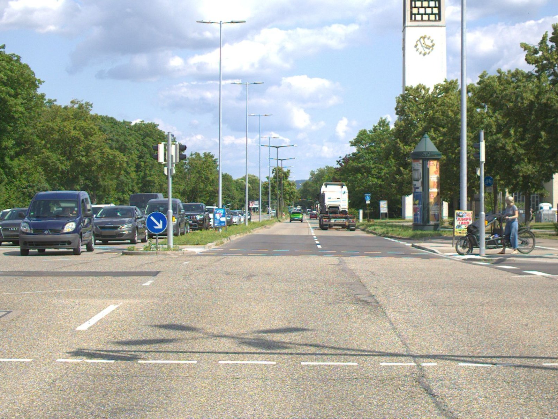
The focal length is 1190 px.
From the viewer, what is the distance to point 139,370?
995 cm

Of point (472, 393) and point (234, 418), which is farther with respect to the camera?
point (472, 393)

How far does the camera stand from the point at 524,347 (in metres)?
11.6

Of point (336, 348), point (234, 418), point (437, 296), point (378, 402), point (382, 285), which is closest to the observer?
point (234, 418)

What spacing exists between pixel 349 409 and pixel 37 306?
25.3 feet

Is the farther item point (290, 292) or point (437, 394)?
point (290, 292)

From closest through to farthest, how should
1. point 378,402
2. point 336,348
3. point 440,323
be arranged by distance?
point 378,402 → point 336,348 → point 440,323

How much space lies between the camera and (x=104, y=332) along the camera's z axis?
12545 millimetres

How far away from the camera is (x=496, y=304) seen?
51.5 ft

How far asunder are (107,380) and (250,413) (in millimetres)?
1775

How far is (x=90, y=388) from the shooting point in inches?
358

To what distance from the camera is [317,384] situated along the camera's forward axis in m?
9.39

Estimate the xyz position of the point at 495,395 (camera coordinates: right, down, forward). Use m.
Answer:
(1.62, 1.38, 8.95)

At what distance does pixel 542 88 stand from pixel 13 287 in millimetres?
39120

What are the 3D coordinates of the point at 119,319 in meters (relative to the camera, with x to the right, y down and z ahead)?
(-1.82, 1.25, 13.68)

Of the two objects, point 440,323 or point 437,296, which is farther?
point 437,296

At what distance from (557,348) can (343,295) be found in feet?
19.3

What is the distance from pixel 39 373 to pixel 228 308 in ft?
18.2

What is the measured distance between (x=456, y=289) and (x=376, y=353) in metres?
7.13

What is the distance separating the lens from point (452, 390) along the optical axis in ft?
30.2

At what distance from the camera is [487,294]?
56.8 ft

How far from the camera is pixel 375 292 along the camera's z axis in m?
17.7

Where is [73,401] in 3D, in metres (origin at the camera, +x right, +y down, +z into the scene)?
(-1.48, 1.37, 8.61)
